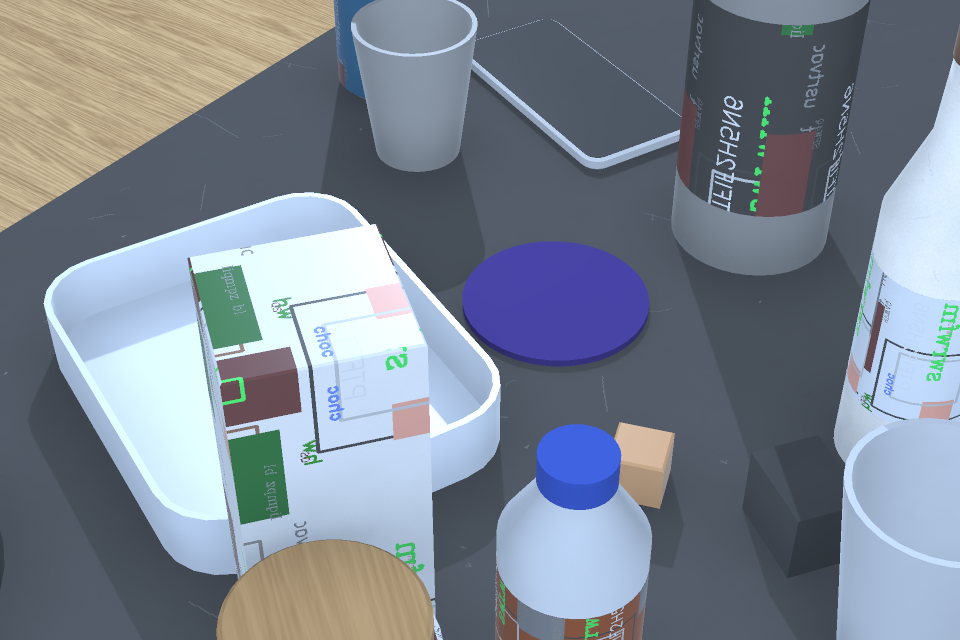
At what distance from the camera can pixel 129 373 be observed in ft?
2.551

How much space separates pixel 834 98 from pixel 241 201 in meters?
0.342

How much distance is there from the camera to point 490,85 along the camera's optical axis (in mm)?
988

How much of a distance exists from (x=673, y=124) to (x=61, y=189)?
4.526 ft

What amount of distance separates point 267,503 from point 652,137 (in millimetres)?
463

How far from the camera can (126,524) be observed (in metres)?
0.704

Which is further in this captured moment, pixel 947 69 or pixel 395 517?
pixel 947 69

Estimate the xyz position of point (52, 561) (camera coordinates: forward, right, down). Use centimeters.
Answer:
(68.7, -19.1, 10.8)

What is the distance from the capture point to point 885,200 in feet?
2.155

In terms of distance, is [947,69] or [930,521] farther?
[947,69]

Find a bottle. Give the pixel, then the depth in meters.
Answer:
[573,546], 0.547 meters

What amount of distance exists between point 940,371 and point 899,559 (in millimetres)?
133

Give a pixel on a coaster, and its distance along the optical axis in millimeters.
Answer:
[555, 303], 818 millimeters

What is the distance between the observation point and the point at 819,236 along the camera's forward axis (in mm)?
845

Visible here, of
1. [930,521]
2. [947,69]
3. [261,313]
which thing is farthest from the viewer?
[947,69]

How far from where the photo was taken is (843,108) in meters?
0.792

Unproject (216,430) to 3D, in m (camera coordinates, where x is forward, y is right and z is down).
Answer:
(0.592, -0.101, 0.043)

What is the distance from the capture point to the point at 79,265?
79.2cm

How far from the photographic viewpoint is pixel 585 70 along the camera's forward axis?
990mm
